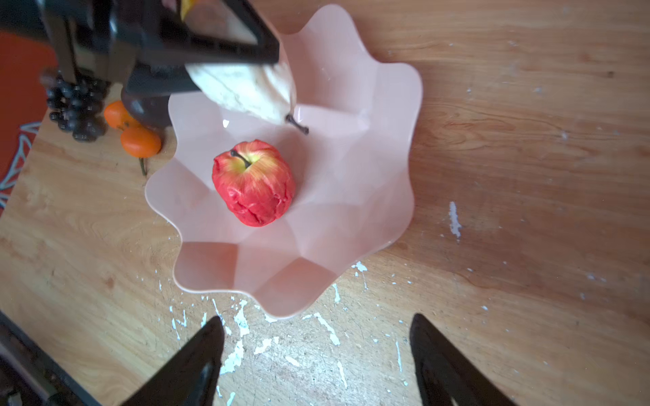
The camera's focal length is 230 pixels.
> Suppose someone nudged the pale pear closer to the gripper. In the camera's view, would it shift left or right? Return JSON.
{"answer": "right"}
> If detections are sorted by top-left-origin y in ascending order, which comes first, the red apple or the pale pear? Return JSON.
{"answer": "the pale pear"}
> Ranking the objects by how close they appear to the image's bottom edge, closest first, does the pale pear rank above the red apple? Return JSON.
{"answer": "no"}
